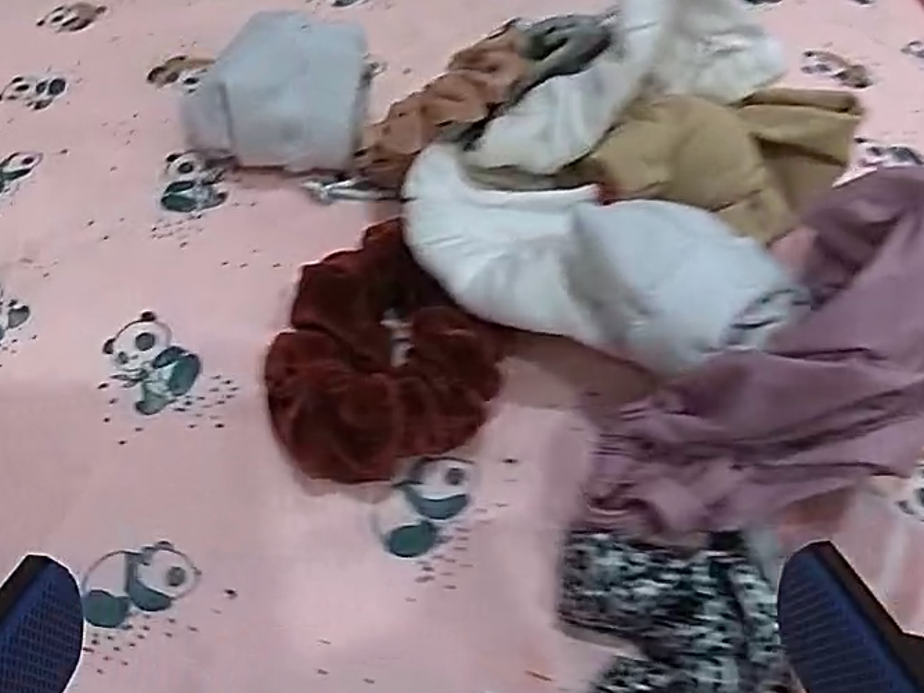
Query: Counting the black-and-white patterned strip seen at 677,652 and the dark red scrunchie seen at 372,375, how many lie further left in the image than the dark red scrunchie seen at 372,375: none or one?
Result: None
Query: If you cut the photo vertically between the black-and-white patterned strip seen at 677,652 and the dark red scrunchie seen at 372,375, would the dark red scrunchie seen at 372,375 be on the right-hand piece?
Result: No
